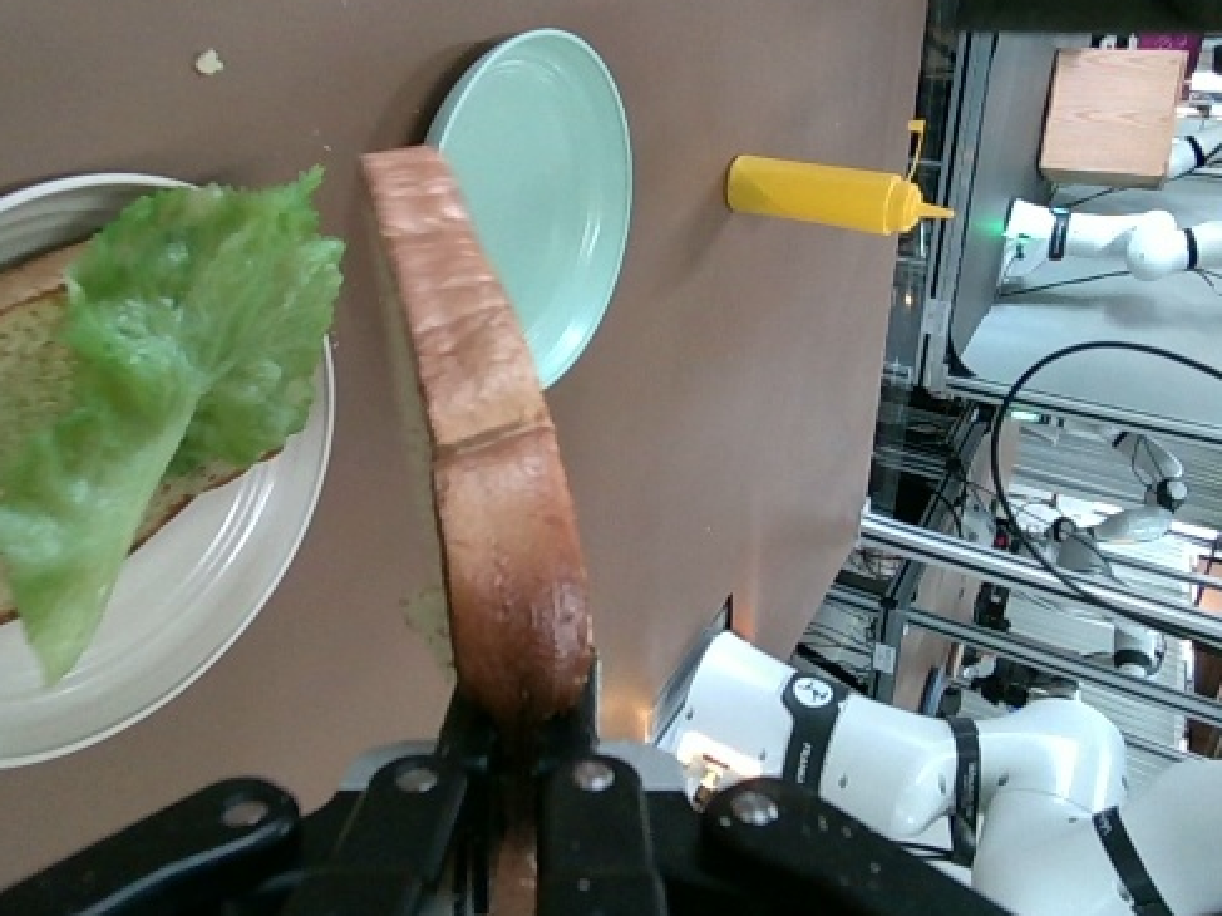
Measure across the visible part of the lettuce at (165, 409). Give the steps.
True size ≈ 15.2 cm
Opposite edges: (84, 648), (240, 192)
Apparent size = √((240 − 84)² + (648 − 192)²) = 482 px
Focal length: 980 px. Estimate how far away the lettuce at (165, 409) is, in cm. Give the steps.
Distance from the camera = focal length × true size ÷ apparent size = 980 × 15.2 ÷ 482 = 30.9 cm
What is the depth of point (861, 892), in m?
0.09
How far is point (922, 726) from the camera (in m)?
0.92
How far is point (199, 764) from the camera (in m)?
0.42
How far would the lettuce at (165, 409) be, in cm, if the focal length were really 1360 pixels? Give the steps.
Distance from the camera = focal length × true size ÷ apparent size = 1360 × 15.2 ÷ 482 = 42.9 cm
